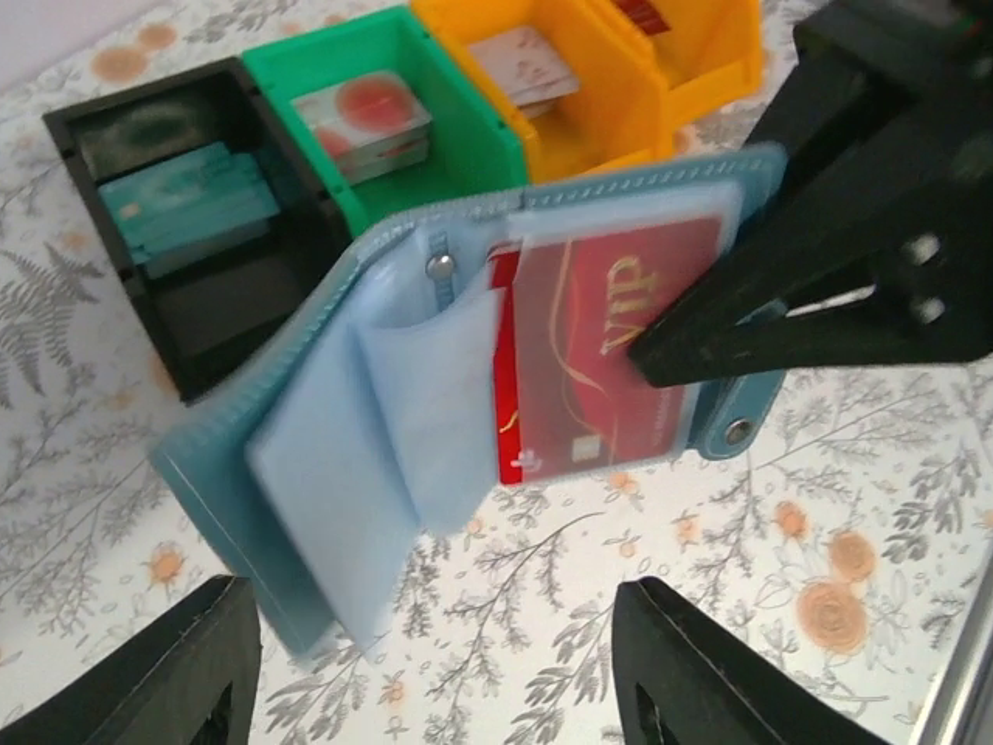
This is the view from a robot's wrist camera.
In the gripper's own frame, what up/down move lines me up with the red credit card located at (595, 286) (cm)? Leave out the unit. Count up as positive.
2.3
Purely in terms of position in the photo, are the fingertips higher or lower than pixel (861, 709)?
higher
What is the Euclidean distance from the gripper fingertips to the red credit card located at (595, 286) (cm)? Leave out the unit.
9.1
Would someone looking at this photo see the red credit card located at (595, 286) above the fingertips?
yes
